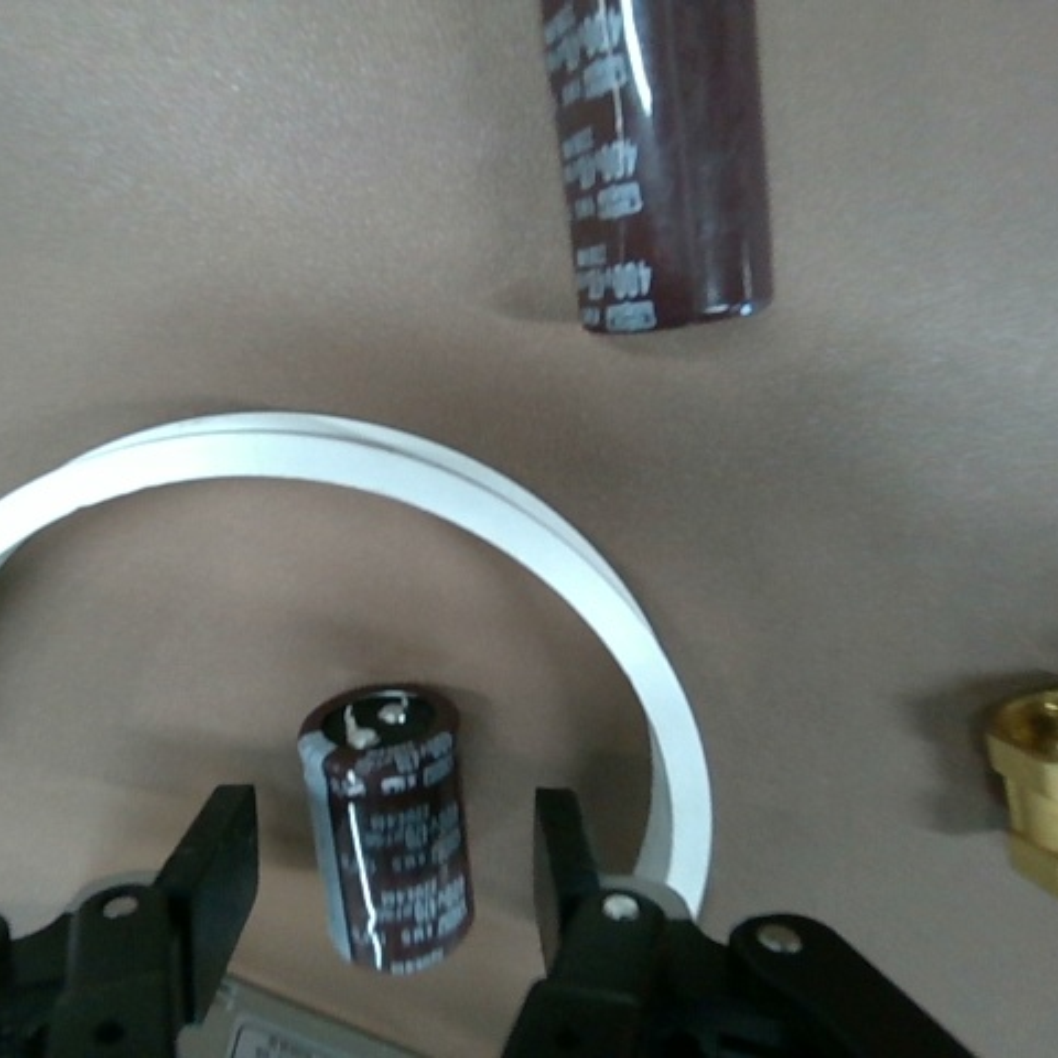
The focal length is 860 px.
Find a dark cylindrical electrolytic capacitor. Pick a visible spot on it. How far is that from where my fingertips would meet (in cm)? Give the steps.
Where the fingertips would meet: pixel (392, 861), depth ≈ 16.4 cm
Dark cylindrical electrolytic capacitor: pixel (655, 89), depth ≈ 12.0 cm
Forward = object depth − fingertip depth = 12.0 − 16.4 = -4.4 cm
Right of the fingertips ≈ 4.0 cm
Down from the fingertips ≈ -12.6 cm
Distance = √(forward² + right² + down²) = √((-4.4)² + 4.0² + (-12.6)²) = 13.9 cm
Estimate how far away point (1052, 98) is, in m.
0.139
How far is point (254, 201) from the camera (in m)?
0.145
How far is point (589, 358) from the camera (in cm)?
15.2
